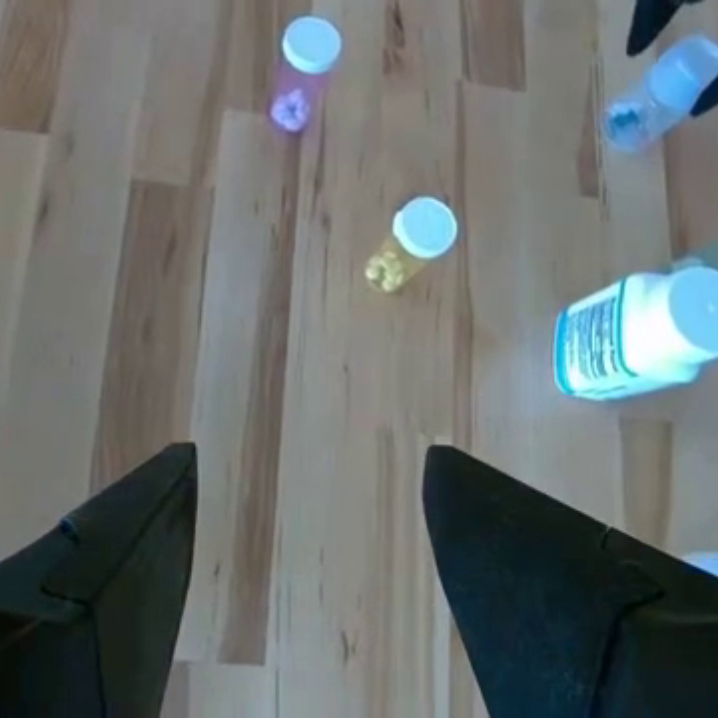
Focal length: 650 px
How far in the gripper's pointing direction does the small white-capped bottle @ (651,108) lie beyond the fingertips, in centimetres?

28.5 cm

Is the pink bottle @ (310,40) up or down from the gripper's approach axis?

up

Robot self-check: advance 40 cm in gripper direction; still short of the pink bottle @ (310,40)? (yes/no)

no

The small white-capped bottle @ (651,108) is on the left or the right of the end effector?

right

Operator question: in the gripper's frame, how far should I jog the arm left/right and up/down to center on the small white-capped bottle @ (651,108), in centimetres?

20.3 cm right, then 6.8 cm up

